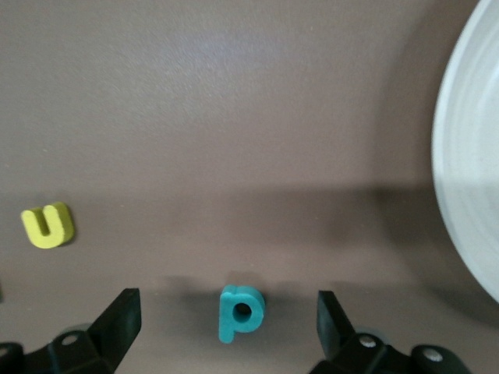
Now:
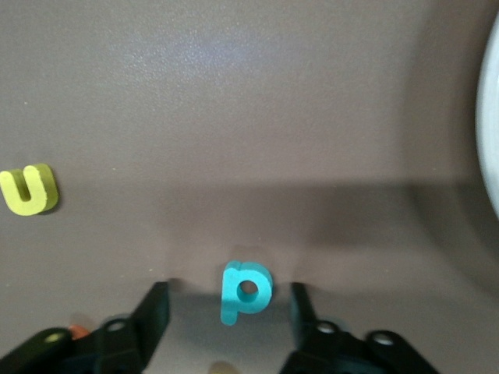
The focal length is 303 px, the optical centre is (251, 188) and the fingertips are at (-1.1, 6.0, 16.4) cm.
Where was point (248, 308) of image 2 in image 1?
[243, 327]
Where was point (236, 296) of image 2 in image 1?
[232, 317]
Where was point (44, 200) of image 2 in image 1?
[61, 235]
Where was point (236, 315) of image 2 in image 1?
[233, 334]
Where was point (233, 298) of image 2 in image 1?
[229, 319]
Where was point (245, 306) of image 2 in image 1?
[240, 326]
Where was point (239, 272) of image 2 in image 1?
[234, 296]
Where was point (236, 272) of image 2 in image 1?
[232, 296]
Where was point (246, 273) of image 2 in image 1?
[241, 297]
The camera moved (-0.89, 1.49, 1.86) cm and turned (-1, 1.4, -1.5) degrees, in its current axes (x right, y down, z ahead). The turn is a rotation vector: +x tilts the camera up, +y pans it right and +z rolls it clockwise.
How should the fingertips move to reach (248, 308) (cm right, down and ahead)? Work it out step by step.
Same point in image 1: (243, 327)
Lens distortion: small
Corrected for the turn = (243, 327) rotated by (1, -1.4, 1.5) degrees = (232, 320)
Shift in x = 232 - 248 = -16 px
Pixels from centre = 232 - 251 = -19 px
Depth = (focal length × move right - pixels from centre × move ahead) / shift = (303 × (-0.89) - (-19) × 1.86) / (-16) = (-269.67 - (-35.34)) / (-16) = -234.33 / (-16) = 14.6 cm
Right of the camera = (x - centre x) × depth / focal length = (248 - 251) × 14.6 / 303 = -0.1 cm
Down from the camera = (y - centre y) × depth / focal length = (308 - 188) × 14.6 / 303 = 5.8 cm
Offset = (right, down, depth) - fingertips = (-0.1, 5.8, 14.6) - (-1.1, 6.0, 16.4) = (1.0, -0.2, -1.8) cm
If I closed now, would that point be between the fingertips? yes
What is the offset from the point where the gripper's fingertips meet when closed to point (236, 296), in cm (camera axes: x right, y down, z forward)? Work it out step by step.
Same point in image 1: (232, 317)
Lens distortion: small
Corrected for the turn = (232, 317) rotated by (1, -1.4, 1.5) degrees = (221, 310)
Shift in x = 221 - 236 = -15 px
Pixels from centre = 221 - 251 = -30 px
Depth = (focal length × move right - pixels from centre × move ahead) / shift = (303 × (-0.89) - (-30) × 1.86) / (-15) = (-269.67 - (-55.8)) / (-15) = -213.87 / (-15) = 14.3 cm
Right of the camera = (x - centre x) × depth / focal length = (236 - 251) × 14.3 / 303 = -0.7 cm
Down from the camera = (y - centre y) × depth / focal length = (296 - 188) × 14.3 / 303 = 5.1 cm
Offset = (right, down, depth) - fingertips = (-0.7, 5.1, 14.3) - (-1.1, 6.0, 16.4) = (0.4, -0.9, -2.1) cm
If I closed now, would that point be between the fingertips? maybe
